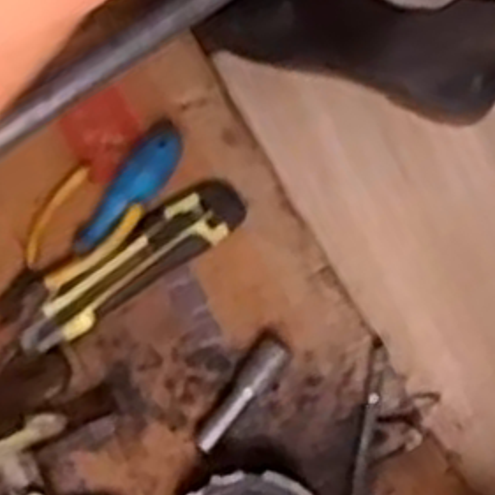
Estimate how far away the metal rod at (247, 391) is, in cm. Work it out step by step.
Edge pixels: (280, 341), (202, 452)
Real size ≈ 8.4 cm
Size in pixels = √((280 - 202)² + (452 - 341)²) = 136 px
Focal length ≈ 1230 px
Distance from the camera = focal length × real size / size in pixels = 1230 × 8.4 / 136 = 76.0 cm
